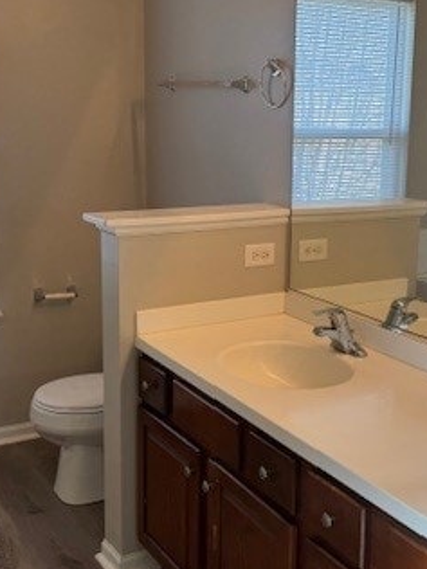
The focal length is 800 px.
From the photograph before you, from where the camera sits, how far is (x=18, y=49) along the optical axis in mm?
3481

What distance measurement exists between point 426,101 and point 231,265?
2.81ft

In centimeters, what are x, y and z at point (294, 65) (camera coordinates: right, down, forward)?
(27, -73, 263)

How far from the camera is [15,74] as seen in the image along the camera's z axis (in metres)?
3.49

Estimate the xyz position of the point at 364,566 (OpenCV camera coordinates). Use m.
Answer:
(0.30, 0.56, 1.61)

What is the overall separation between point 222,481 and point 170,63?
6.59 ft

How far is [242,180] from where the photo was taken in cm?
302

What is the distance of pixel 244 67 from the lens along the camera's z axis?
2939mm

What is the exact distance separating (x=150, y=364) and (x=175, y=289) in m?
0.26

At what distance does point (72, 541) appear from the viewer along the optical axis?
294 cm

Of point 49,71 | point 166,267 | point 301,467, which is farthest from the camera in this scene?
point 49,71

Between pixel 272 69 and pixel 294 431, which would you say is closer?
pixel 294 431

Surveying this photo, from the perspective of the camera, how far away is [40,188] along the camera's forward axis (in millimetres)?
3636

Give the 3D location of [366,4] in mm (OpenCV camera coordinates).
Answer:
(451, -828, 2315)

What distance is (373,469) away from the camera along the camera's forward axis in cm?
158

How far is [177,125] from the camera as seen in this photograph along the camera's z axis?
3471mm

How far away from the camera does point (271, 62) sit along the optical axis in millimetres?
2770

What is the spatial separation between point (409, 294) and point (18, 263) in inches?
78.6

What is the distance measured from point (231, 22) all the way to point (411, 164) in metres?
1.12

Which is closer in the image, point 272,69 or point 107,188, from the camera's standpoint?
point 272,69

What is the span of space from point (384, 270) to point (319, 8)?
0.87 m

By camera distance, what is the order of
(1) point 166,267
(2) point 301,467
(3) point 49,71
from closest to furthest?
(2) point 301,467, (1) point 166,267, (3) point 49,71
